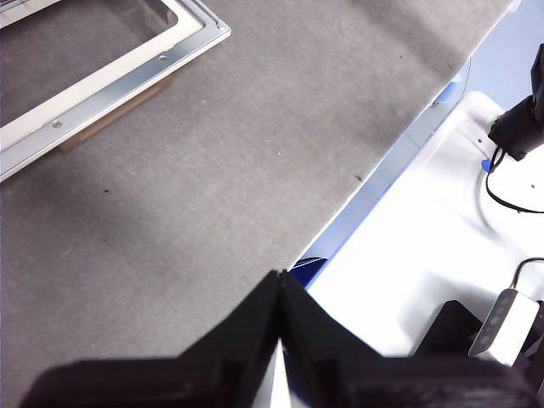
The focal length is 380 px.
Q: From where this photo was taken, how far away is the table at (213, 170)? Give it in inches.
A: The depth is 16.3 inches.
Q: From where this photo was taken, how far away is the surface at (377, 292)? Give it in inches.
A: The depth is 16.1 inches.
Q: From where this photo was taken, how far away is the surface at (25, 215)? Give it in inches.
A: The depth is 13.9 inches.
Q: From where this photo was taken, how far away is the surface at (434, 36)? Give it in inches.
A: The depth is 22.6 inches.
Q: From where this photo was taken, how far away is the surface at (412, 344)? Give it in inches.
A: The depth is 15.6 inches.
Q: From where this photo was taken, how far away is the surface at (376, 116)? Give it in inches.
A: The depth is 19.5 inches.
